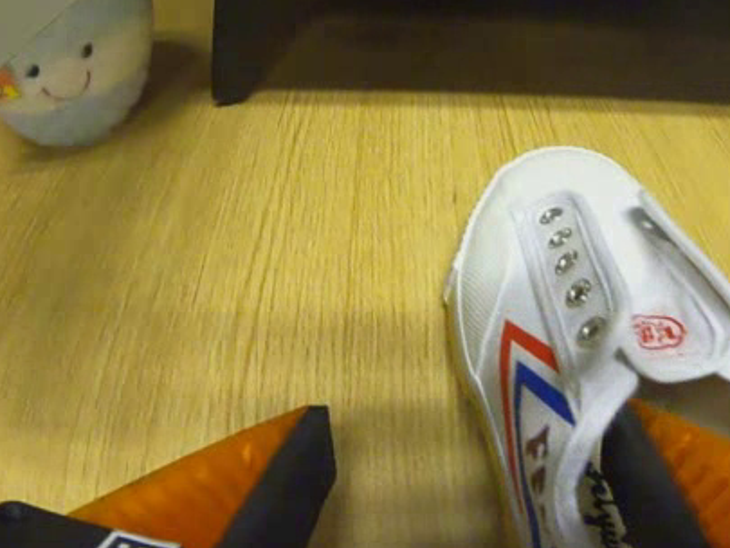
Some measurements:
1. How far away from the viewer does the small plush toy at (82, 73) sit?
1) 3.1 inches 2) 6.7 inches 3) 4.5 inches 4) 9.9 inches
4
2. Next: depth of pixel (170, 154) minus depth of pixel (107, 330).
1) 0.9 inches 2) 0.6 inches 3) 2.4 inches 4) 1.5 inches
3
3. Could you estimate how far the wooden floor at (181, 298) is from the camera?
1) 9.4 inches 2) 2.5 inches 3) 4.8 inches 4) 18.2 inches
1
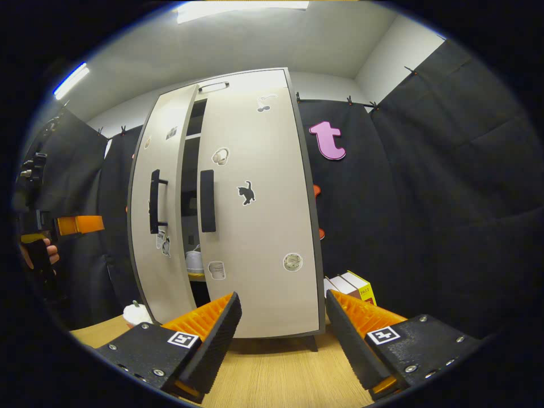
4. How far away from the viewer does the pale shoe at (194, 262) sit?
1) 42.4 inches 2) 26.9 inches 3) 17.0 inches
3
5. Next: depth of pixel (351, 137) minus depth of pixel (233, 117).
1) 30.4 inches 2) 19.0 inches
2
6. Could you estimate how far pixel (324, 110) is from the camera?
1) 63.0 inches 2) 38.8 inches
2
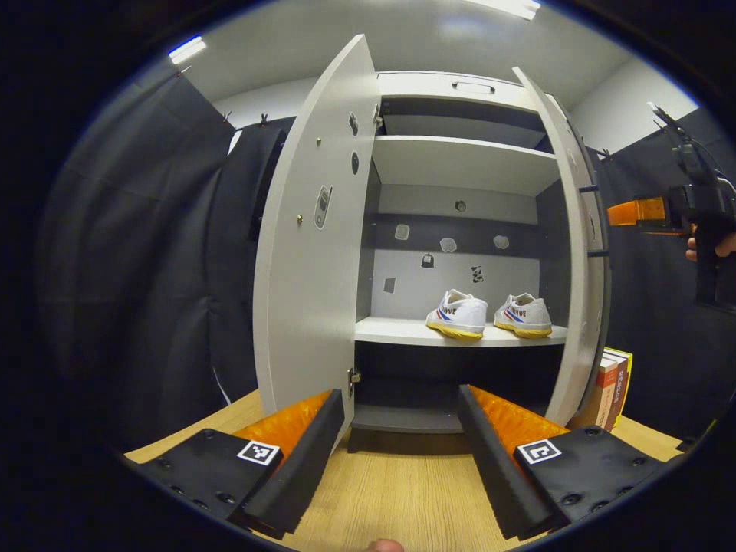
7. How far away from the viewer does pixel (316, 101) sit?
1) 12.5 inches 2) 4.2 inches 3) 7.3 inches 4) 21.5 inches
3
8. Could you estimate how far pixel (384, 246) is from the camera?
1) 58.4 inches 2) 124.1 inches 3) 263.8 inches 4) 27.4 inches
4
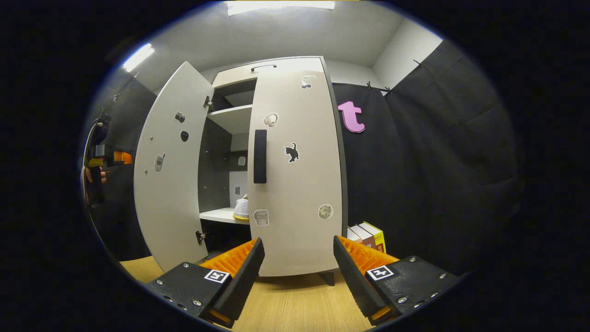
9. How far away from the viewer does the shoe at (241, 210) sit?
1) 45.5 inches 2) 17.3 inches 3) 28.1 inches 4) 73.8 inches
2
10. Could you estimate how far pixel (308, 245) is from the camera?
1) 39.2 inches 2) 63.4 inches 3) 15.0 inches 4) 24.3 inches
3
